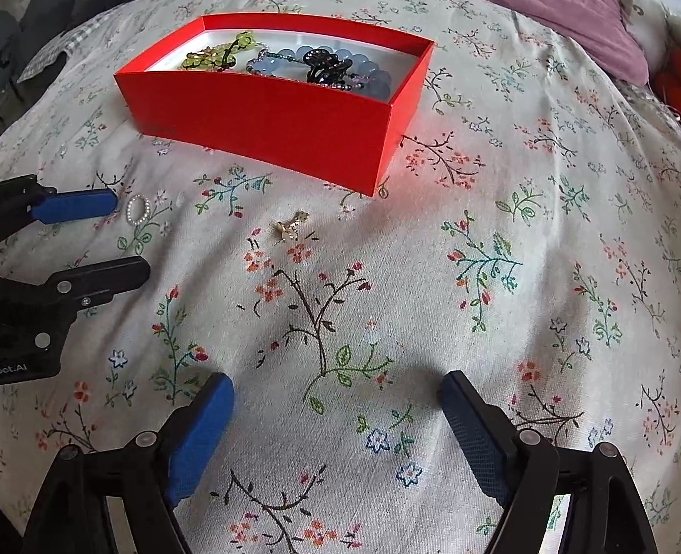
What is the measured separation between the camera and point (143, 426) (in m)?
0.10

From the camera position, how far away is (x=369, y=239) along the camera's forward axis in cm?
13.4

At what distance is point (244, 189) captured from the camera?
14.7 centimetres

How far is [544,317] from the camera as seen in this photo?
0.409 ft

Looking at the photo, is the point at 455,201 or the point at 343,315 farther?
the point at 455,201

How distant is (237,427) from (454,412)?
0.258 feet

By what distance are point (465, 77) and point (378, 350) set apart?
0.23 metres

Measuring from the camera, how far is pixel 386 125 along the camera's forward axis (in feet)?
0.36

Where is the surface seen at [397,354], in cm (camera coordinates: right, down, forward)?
(2.2, 3.0, 11.5)

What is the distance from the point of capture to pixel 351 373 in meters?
0.11

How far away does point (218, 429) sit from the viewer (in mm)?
88

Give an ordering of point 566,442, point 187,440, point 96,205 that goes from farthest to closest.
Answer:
1. point 96,205
2. point 566,442
3. point 187,440

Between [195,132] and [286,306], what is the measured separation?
121 millimetres

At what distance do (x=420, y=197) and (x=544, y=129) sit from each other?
0.15 metres

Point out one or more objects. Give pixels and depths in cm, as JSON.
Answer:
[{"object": "small gold charm", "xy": [291, 228], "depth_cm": 13.6}]

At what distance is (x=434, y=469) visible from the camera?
9.6 cm

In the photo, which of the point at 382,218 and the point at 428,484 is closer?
the point at 428,484

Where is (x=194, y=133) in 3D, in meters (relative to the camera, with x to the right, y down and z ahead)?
(-0.087, -0.087, 0.154)
